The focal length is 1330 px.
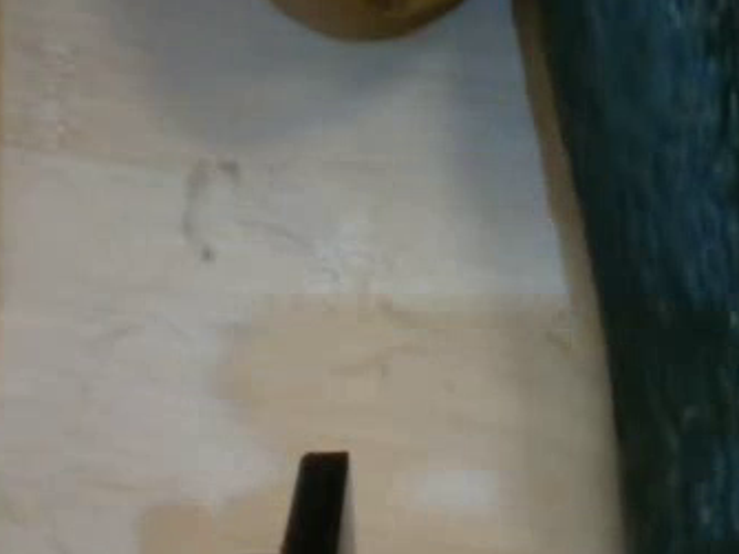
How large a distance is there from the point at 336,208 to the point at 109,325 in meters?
0.054

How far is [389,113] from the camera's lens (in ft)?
0.911

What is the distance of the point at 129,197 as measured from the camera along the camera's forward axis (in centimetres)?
28.5

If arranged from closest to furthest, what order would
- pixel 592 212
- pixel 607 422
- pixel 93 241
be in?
pixel 592 212 < pixel 607 422 < pixel 93 241

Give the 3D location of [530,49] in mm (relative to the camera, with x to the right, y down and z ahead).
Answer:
(33, -47, 274)

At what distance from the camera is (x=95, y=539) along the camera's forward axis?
278 mm

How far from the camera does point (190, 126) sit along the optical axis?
11.20 inches

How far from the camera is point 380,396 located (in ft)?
0.891

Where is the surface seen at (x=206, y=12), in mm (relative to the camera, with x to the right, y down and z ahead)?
(-35, -57, 287)

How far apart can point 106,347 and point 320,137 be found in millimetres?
63

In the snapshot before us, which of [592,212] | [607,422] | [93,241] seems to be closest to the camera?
[592,212]

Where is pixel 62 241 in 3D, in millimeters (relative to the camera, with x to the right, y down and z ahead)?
(-65, -8, 286)

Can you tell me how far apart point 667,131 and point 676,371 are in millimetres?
42

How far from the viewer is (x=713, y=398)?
227mm

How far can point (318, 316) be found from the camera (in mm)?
275

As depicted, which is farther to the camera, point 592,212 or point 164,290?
point 164,290

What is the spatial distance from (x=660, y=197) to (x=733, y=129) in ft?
0.056

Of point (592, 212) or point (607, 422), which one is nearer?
point (592, 212)

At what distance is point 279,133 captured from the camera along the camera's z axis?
0.922ft

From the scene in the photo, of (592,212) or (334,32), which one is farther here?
(334,32)

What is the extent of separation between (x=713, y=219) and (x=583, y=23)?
0.136 ft

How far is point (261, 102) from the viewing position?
28.3 cm

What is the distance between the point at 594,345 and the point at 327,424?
0.056 metres
